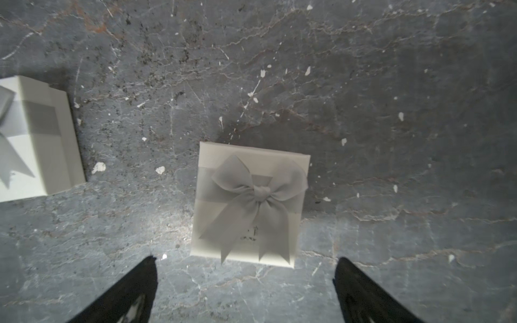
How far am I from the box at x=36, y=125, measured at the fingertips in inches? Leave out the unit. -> 6.4
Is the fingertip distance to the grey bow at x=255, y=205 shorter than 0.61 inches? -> nope
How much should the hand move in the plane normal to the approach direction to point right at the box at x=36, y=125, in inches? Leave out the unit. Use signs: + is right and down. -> [-5.6, -2.2]
